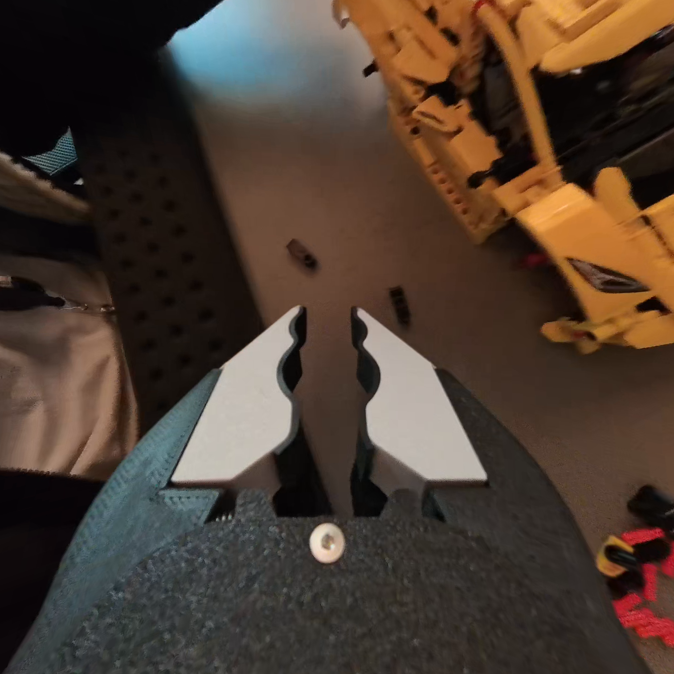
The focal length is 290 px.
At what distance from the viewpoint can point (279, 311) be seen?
196 millimetres

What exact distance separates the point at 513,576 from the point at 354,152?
0.739 ft

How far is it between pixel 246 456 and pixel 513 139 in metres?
0.17

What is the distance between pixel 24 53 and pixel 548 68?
316mm

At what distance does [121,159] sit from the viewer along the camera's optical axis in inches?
8.74

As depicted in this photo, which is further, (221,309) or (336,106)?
(336,106)

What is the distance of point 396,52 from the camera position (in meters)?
0.16

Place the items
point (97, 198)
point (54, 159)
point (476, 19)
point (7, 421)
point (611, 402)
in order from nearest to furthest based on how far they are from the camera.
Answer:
point (476, 19)
point (611, 402)
point (7, 421)
point (97, 198)
point (54, 159)

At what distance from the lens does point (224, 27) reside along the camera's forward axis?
0.24 metres

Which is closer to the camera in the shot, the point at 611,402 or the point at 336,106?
the point at 611,402

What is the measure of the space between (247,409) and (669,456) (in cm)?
19.5

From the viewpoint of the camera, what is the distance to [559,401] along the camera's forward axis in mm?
153

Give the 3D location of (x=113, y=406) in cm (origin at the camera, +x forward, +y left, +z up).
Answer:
(20.1, 15.7, -4.9)

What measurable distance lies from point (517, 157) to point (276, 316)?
0.498 ft

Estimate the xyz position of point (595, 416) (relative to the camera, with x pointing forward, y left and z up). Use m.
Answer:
(0.149, -0.130, -0.040)

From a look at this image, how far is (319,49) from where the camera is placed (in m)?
0.22

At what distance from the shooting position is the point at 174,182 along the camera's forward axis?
0.21m

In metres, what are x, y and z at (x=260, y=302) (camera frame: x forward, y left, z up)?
(0.201, 0.053, 0.023)

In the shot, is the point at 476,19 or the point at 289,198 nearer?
the point at 476,19

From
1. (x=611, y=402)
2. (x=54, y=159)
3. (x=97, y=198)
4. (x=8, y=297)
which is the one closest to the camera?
(x=611, y=402)

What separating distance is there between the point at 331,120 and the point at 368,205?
73 millimetres

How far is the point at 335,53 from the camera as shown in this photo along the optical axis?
21.6 cm

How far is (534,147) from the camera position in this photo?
0.434 feet
